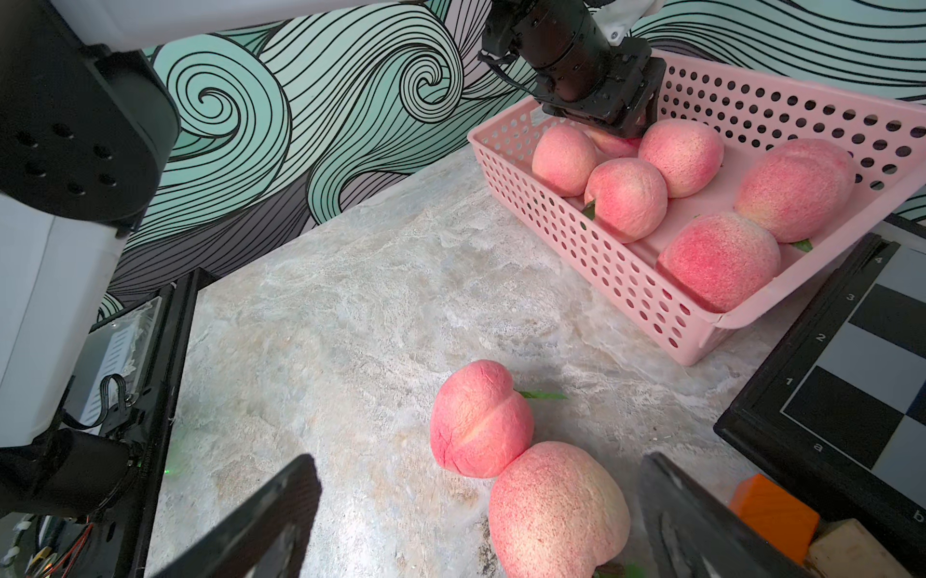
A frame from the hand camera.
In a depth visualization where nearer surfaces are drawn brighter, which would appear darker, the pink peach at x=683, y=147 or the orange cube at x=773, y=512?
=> the pink peach
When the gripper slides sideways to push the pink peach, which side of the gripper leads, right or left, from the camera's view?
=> right
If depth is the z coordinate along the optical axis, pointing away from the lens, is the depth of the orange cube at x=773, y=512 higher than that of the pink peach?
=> no
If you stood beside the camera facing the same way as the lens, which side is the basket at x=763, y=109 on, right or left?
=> right
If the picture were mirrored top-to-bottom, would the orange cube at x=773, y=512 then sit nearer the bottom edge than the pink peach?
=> no
